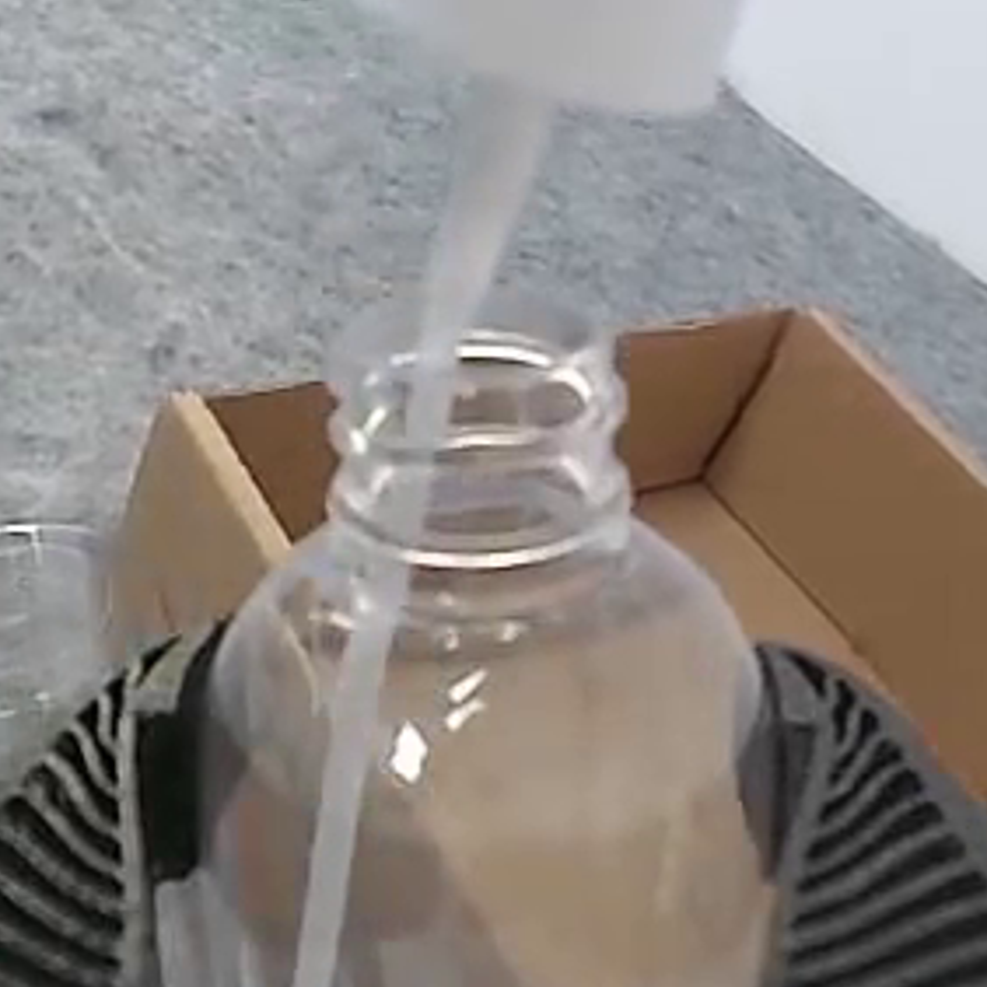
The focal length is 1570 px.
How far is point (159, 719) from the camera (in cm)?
11.8
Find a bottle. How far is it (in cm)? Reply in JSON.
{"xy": [561, 897], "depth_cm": 10.6}
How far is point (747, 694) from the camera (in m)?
0.117
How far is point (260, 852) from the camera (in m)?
0.112
